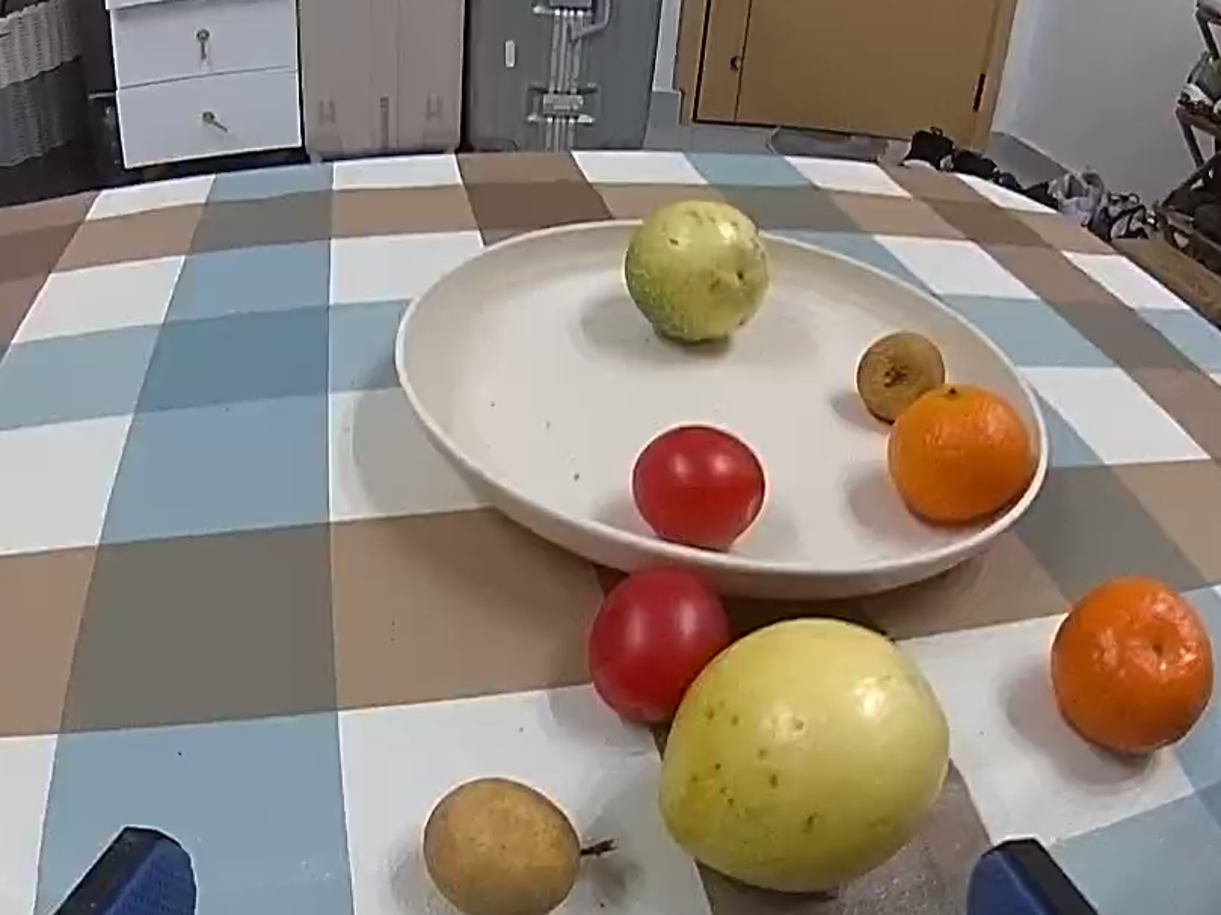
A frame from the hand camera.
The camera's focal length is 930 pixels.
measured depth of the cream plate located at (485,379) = 33.5 centimeters
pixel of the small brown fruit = (503,850)
